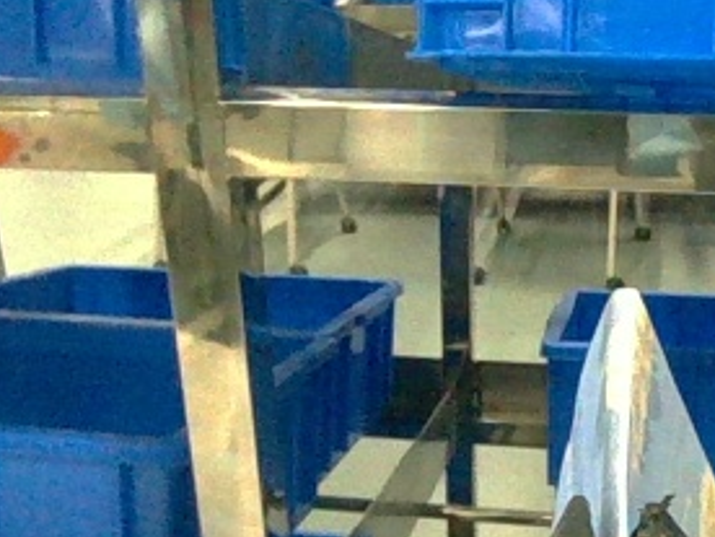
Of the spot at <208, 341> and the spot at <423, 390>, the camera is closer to the spot at <208, 341>.
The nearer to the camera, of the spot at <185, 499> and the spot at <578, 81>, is the spot at <578, 81>.
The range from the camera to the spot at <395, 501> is 999 mm.
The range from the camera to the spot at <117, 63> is 845 mm.
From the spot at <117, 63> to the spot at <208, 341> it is 362 mm.
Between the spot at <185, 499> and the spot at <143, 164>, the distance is 270 mm.
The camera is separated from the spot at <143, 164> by 538 mm.
